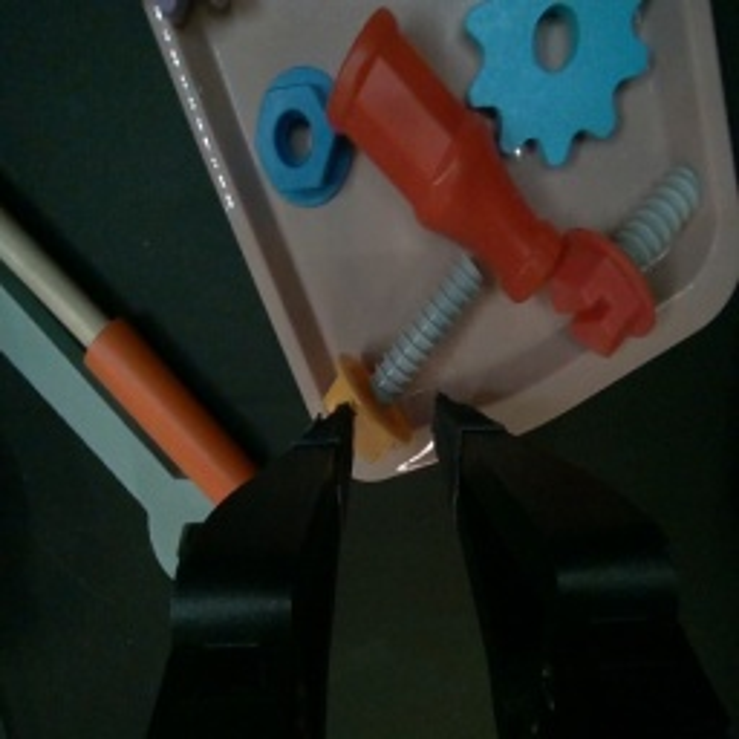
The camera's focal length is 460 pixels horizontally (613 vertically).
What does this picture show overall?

Colourful plastic toy tools and hardware pieces lie in and beside a pale tray on a dark surface, with black gripper jaws in the foreground.

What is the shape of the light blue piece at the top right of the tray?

It is a flat gear shape with teeth around its edge and a hole in the middle.

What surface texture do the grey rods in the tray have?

Spiral ridges, like screw threads

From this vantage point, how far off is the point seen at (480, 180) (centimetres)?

Approximately 11.5 centimetres.

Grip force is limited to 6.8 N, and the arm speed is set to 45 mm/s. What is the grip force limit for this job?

6.8 N

